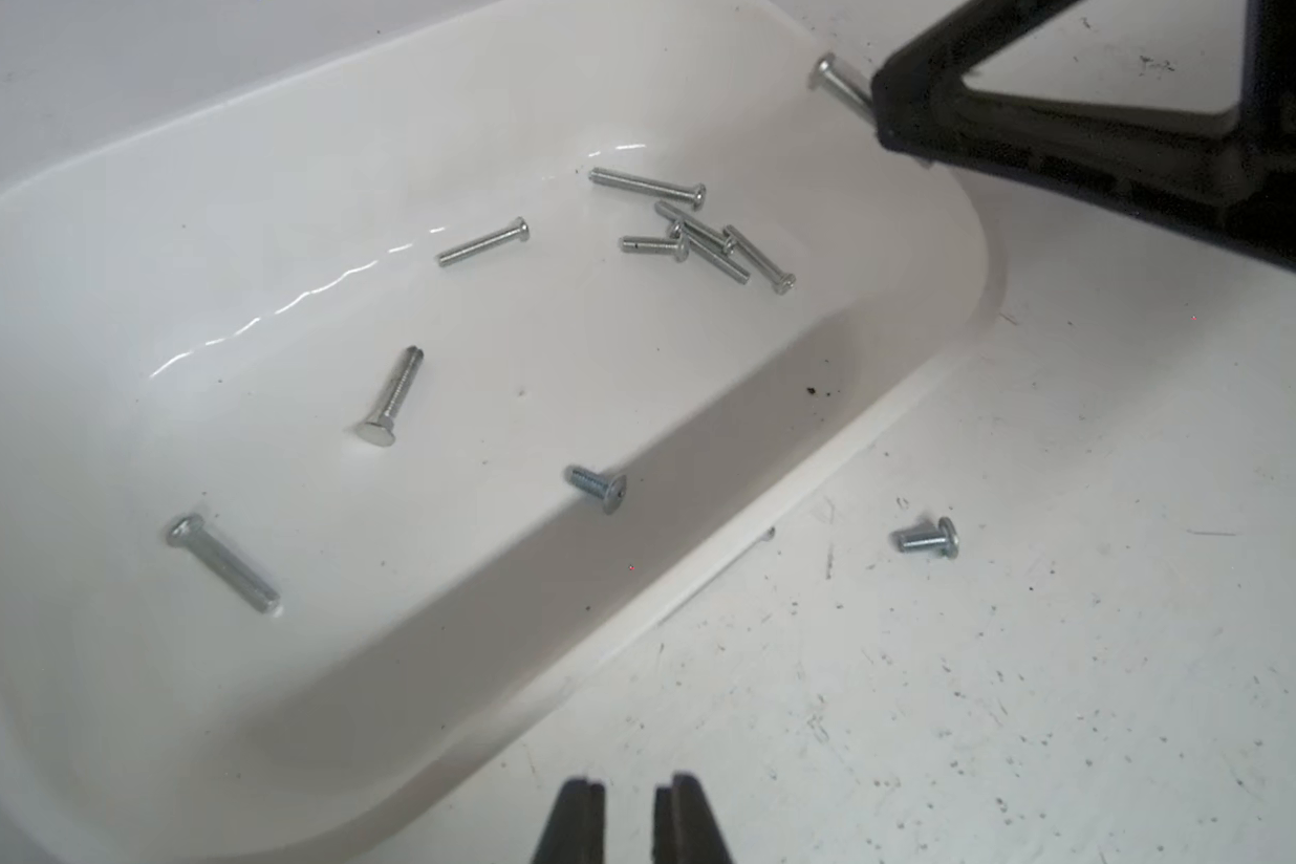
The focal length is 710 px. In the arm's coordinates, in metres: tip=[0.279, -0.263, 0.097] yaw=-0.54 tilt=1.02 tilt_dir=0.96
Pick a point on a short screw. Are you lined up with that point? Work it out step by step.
Short screw: pixel (924, 538)
Spot straight below the gripper: (590, 831)
Gap right in the image ≈ 0.101 m
Gap up in the image ≈ 0.073 m
Image right, in the arm's axes = (cos(yaw), sin(yaw)) = (cos(-0.54), sin(-0.54)) = (0.858, -0.514)
Image up, in the arm's axes = (-sin(yaw), cos(yaw)) = (0.514, 0.858)
Move = gap right × image right + gap up × image up = 0.101 × (0.858, -0.514) + 0.073 × (0.514, 0.858) = (0.124, 0.011) m
New position = tip + move = (0.279, -0.263) + (0.124, 0.011) = (0.403, -0.252) m
Length of the move = √(0.124² + 0.011²) = 0.124 m
Lined up (within 0.02 m)? 0.124 ≥ 0.02, so no
